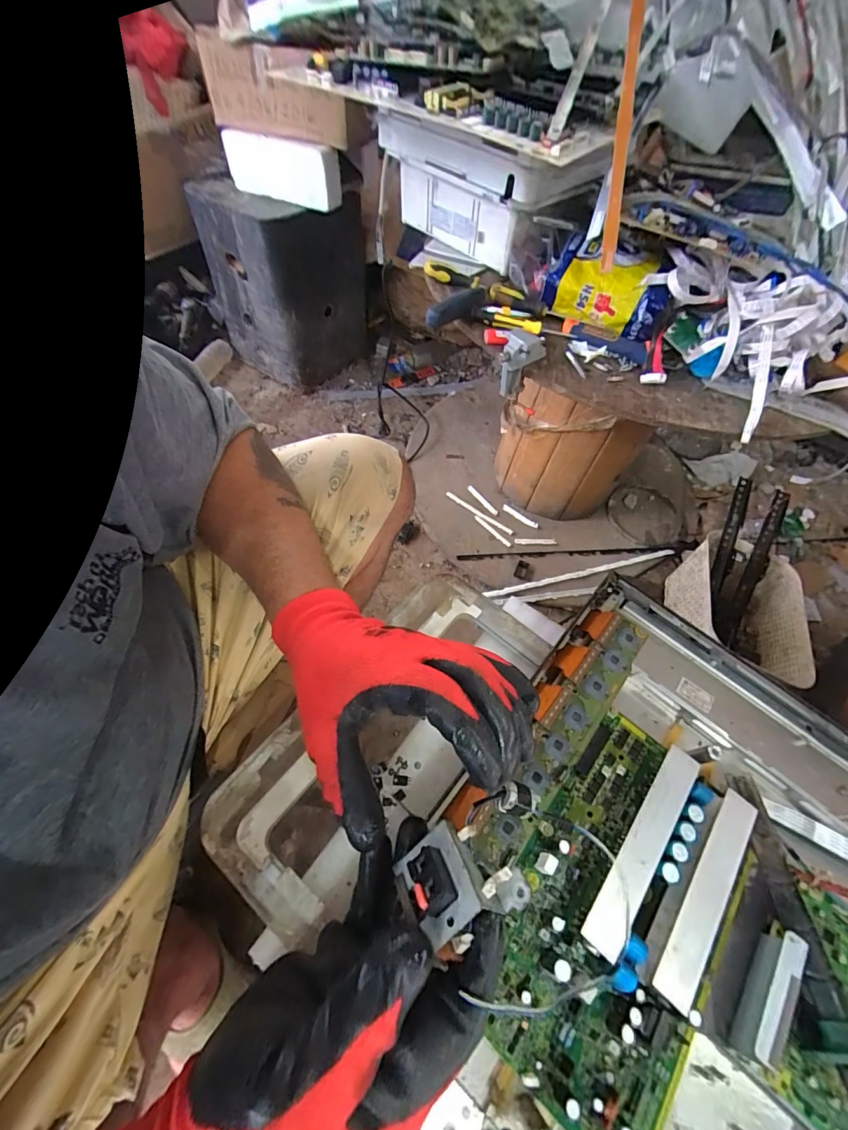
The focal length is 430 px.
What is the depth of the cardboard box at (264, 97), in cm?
85.0
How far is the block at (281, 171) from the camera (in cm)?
93.9
